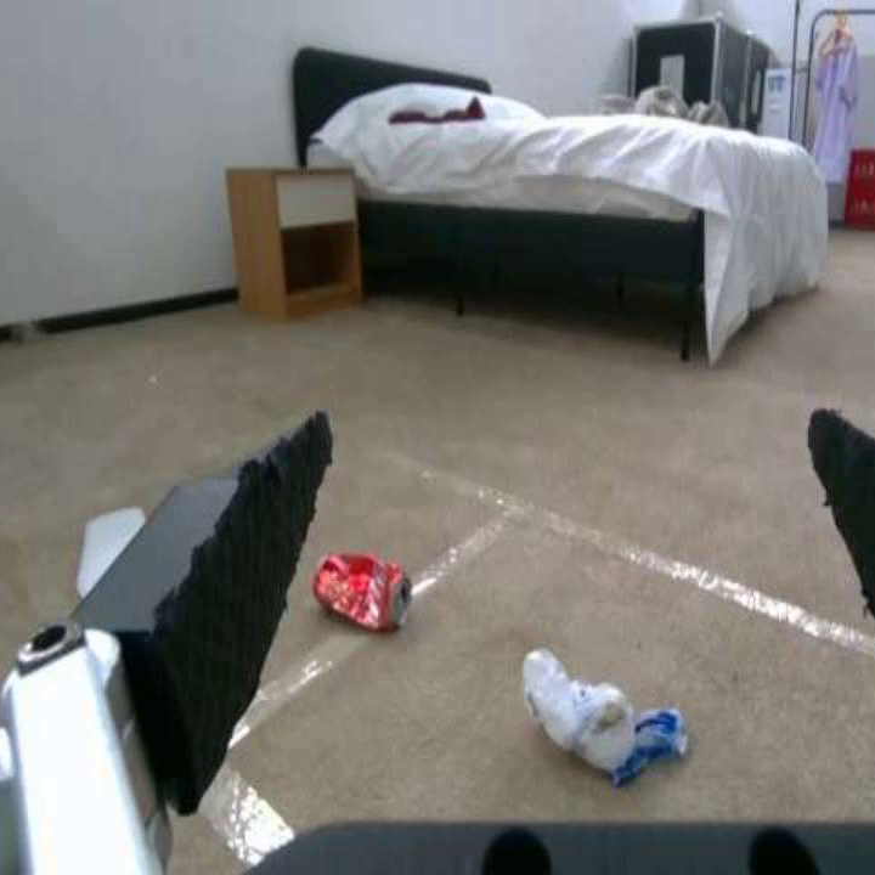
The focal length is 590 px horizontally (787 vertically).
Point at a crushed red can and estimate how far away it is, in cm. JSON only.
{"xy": [363, 587], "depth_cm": 82.3}
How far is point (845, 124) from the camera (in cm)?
390.6
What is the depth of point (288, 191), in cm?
226.8
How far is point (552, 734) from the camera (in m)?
0.626
